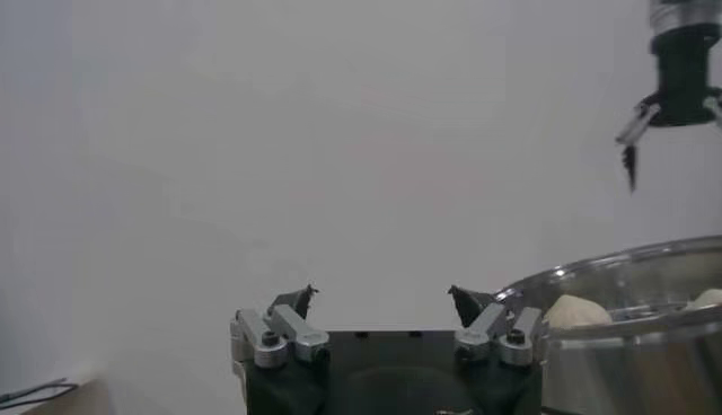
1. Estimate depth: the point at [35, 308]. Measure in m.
Around 0.676 m.
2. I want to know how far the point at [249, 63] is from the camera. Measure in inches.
I'd say 28.0 in.
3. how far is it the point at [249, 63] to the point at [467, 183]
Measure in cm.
Around 48.2 cm.
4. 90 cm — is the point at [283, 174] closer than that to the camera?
yes
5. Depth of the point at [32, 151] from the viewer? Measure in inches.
Around 27.0 in.
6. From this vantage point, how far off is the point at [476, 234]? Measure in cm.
Roughly 72.3 cm.
